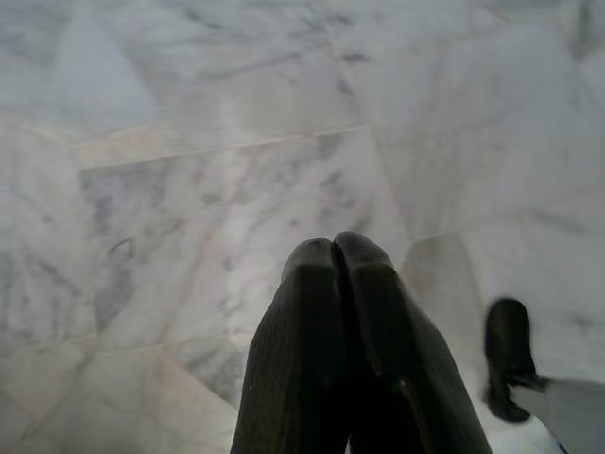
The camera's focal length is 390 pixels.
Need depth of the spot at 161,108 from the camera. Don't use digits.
Twenty-six inches
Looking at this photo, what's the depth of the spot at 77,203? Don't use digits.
Twenty-six inches
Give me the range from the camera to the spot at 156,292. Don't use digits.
Twenty-six inches
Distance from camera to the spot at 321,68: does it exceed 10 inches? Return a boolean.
True
